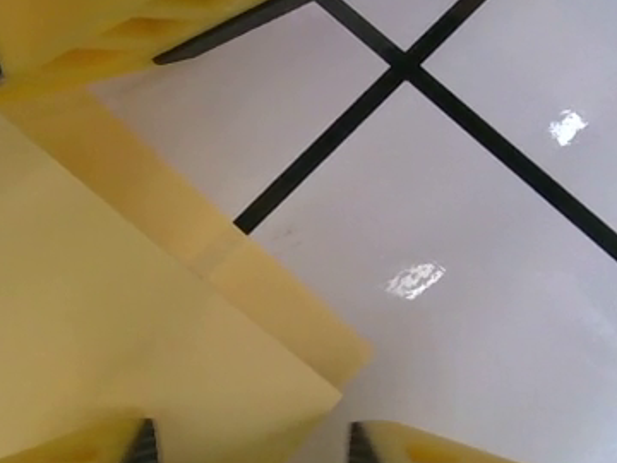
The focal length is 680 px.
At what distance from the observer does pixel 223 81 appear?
0.133 meters

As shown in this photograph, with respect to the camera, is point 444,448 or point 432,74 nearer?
point 444,448

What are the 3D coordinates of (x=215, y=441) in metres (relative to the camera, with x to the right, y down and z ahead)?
(-0.017, 0.037, 0.120)

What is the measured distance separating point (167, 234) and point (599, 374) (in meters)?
0.081

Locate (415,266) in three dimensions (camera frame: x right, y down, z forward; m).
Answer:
(0.019, 0.006, 0.126)

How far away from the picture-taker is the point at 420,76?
0.434ft

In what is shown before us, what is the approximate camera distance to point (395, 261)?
0.126 metres

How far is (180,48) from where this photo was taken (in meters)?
0.094

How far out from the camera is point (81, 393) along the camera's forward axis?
122mm

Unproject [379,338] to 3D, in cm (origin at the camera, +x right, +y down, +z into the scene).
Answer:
(1.3, 1.9, 12.4)

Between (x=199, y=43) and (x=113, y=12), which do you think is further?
(x=199, y=43)

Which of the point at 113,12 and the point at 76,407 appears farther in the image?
the point at 76,407

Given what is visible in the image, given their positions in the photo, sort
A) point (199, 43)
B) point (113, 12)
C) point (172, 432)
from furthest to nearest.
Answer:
point (172, 432) → point (199, 43) → point (113, 12)

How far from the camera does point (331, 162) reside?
0.426 ft

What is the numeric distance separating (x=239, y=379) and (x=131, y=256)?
3.0 centimetres

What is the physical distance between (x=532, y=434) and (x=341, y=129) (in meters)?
0.064

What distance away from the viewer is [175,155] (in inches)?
5.15

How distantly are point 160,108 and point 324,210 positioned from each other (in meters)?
0.039

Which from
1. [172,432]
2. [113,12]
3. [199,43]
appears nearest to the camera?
[113,12]

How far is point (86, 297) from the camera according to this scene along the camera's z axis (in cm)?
12.4

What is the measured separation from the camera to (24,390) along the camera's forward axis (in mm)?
122

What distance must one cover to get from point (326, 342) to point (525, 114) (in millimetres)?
57

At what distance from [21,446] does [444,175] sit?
93 millimetres
